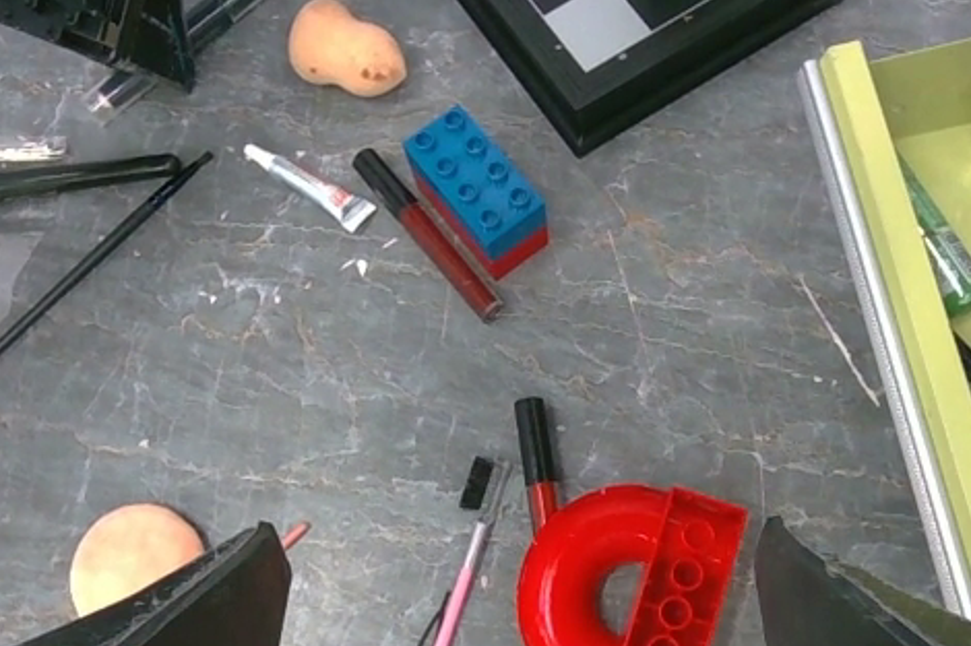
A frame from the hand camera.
Compared with 2 cm, is the blue brick near <463, 164> wider?
Answer:
Yes
Across the image, toward the dark red lip tube near <542, 473>, which way does the small white tube near <323, 192> need to go? Left or right?
Answer:
right
As the camera sees it, how much left or right, up or down, and forward or back does the small white tube near <323, 192> need to travel to get to the blue brick near <463, 164>? (Unit: cm) Positive means right and up and forward.
Answer:
6.9, 0.3, -3.5
Tell me whether the dark red lip tube near <542, 473> needs to go down or up in the image to reach the blue brick near <463, 164>.
Answer:
up
